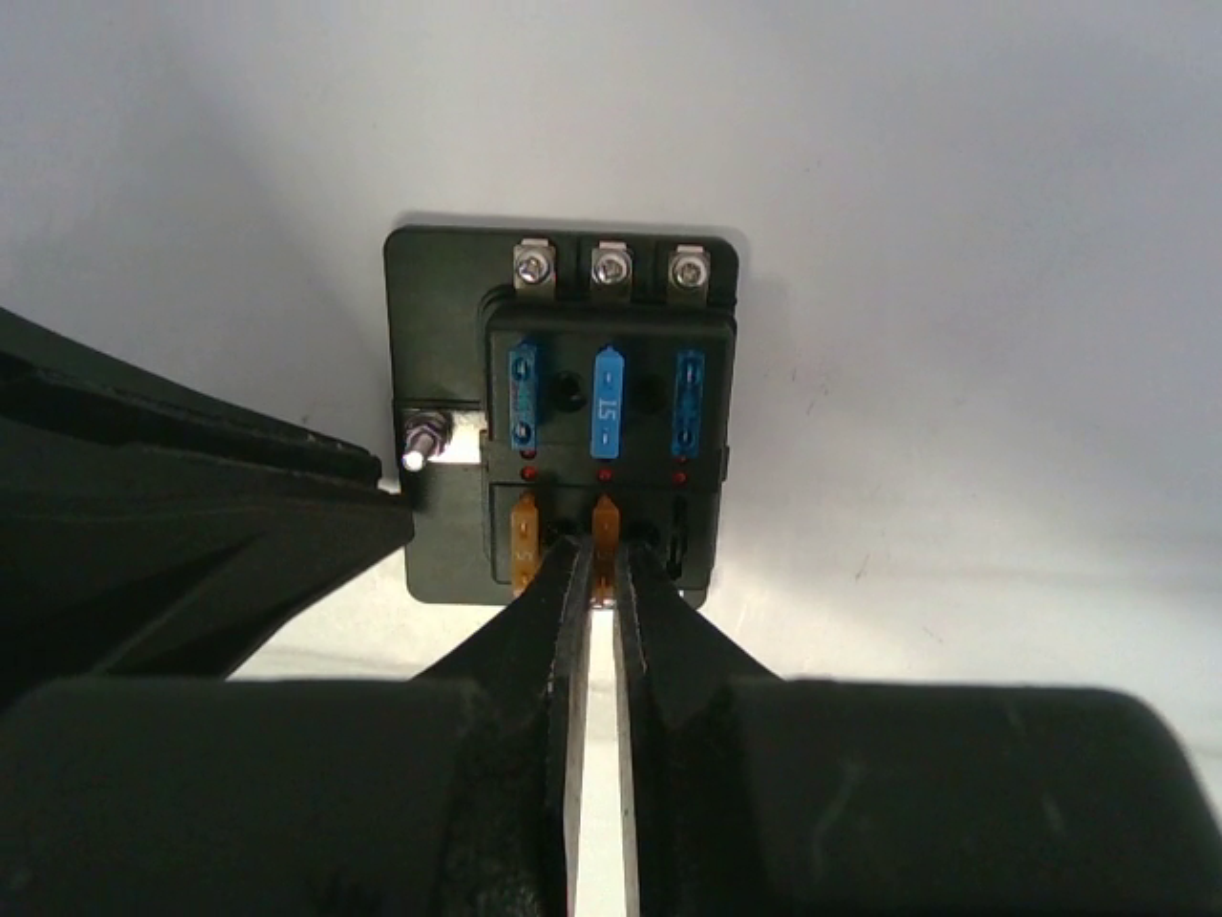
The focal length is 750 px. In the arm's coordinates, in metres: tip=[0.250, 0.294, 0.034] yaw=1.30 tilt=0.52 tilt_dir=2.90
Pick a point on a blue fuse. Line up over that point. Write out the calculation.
Blue fuse: at (608, 363)
Where the gripper would land: (594, 504)
Gap right in the picture ~ 0.005 m
Gap up in the picture ~ 0.039 m
Picture right, in the arm's axes = (cos(yaw), sin(yaw)) = (cos(1.30), sin(1.30)) = (0.267, 0.964)
Picture up, in the arm's axes = (-sin(yaw), cos(yaw)) = (-0.964, 0.267)
Move = gap right * picture right + gap up * picture up = 0.005 * (0.267, 0.964) + 0.039 * (-0.964, 0.267) = (-0.036, 0.015) m
Goal = tip + move = (0.250, 0.294) + (-0.036, 0.015) = (0.214, 0.309) m
Distance to move = sqrt((-0.036)**2 + 0.015**2) = 0.039 m
Already lined up (within 0.02 m)? 0.039 >= 0.02, so no
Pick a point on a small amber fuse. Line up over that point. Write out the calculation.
Small amber fuse: at (524, 520)
Where the gripper would land: (594, 504)
Gap right in the picture ~ -0.012 m
Gap up in the picture ~ 0.008 m, after correcting for the viewing angle (in raw pixels, the point is below the landing spot)
Picture right, in the arm's axes = (cos(yaw), sin(yaw)) = (cos(1.30), sin(1.30)) = (0.267, 0.964)
Picture up, in the arm's axes = (-sin(yaw), cos(yaw)) = (-0.964, 0.267)
Move = gap right * picture right + gap up * picture up = -0.012 * (0.267, 0.964) + 0.008 * (-0.964, 0.267) = (-0.011, -0.009) m
Goal = tip + move = (0.250, 0.294) + (-0.011, -0.009) = (0.239, 0.285) m
Distance to move = sqrt((-0.011)**2 + (-0.009)**2) = 0.014 m
Already lined up (within 0.02 m)? 0.014 < 0.02, so yes
